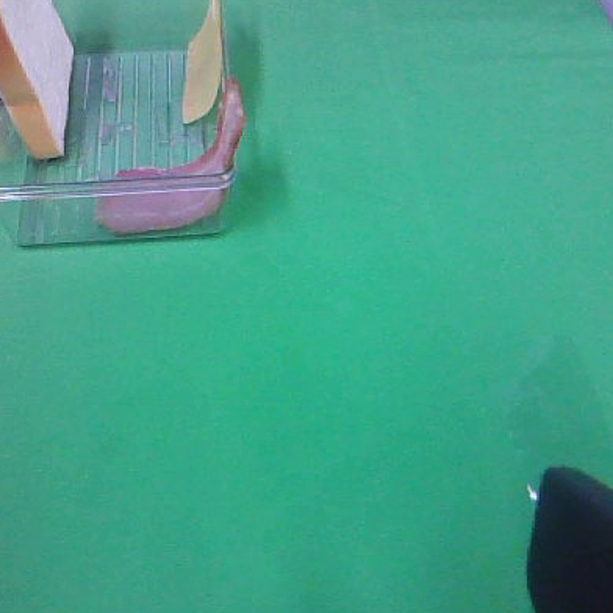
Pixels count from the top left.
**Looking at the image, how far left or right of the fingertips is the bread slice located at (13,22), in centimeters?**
left: 11.8

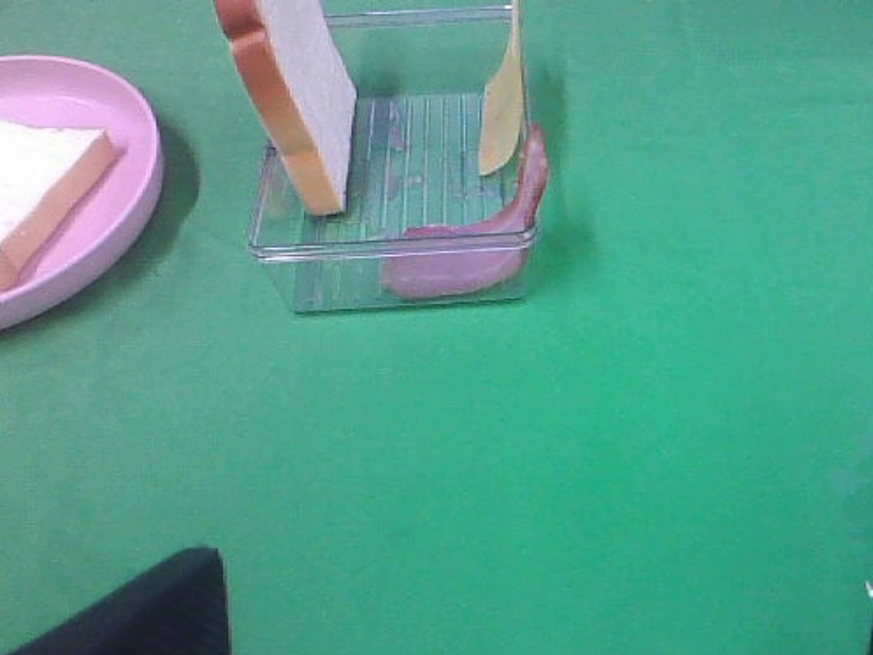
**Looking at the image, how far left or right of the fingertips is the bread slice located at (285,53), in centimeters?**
left: 12.0

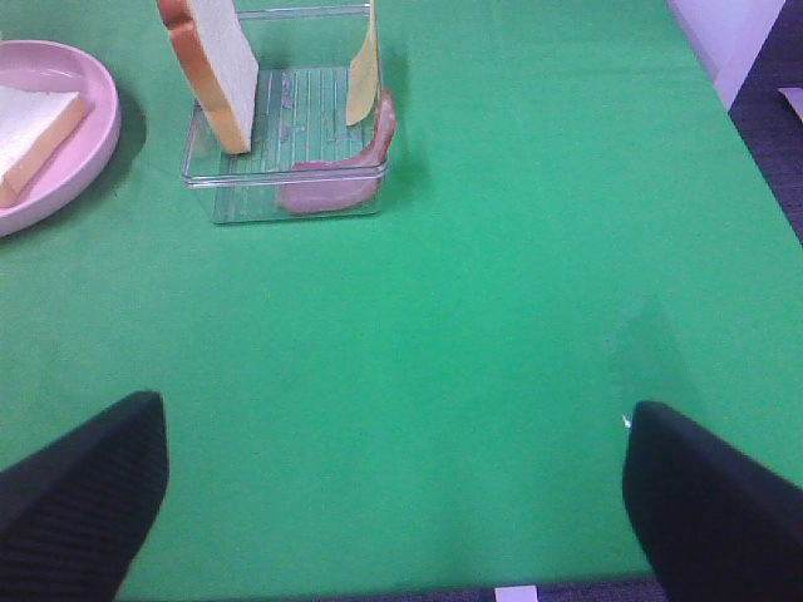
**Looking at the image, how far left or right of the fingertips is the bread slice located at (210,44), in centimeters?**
left: 11.8

